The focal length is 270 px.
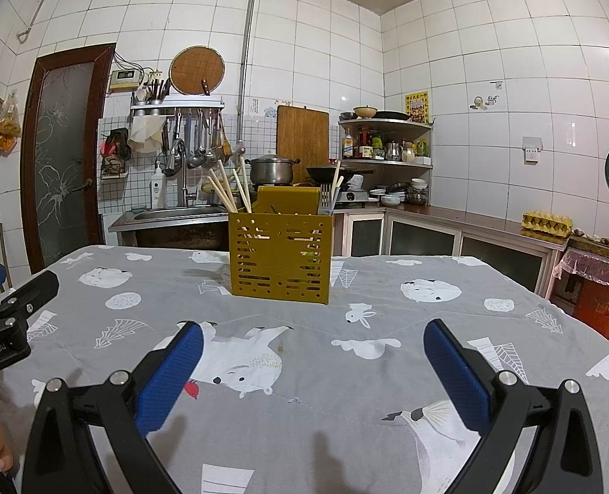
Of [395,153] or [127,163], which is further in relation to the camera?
[395,153]

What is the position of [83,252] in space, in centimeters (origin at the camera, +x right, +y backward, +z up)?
(-56.6, -51.9, -1.7)

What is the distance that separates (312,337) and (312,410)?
0.373ft

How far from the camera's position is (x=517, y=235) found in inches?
36.11

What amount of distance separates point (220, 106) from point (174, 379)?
171.0 cm

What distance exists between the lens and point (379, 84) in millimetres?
2106

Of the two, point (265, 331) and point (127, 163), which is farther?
point (127, 163)

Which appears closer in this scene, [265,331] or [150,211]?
[265,331]

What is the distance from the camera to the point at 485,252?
3.630ft

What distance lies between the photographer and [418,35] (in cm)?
164.3

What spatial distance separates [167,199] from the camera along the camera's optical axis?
4.915 ft

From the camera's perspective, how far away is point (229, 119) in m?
1.574

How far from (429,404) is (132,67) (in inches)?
77.24

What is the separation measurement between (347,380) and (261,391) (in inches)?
3.15

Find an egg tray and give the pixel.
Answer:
[546, 223]

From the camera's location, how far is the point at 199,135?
147.2 cm

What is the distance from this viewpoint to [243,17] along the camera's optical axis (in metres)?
1.382

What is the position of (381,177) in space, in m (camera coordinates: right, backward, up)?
(0.652, -2.181, 0.592)
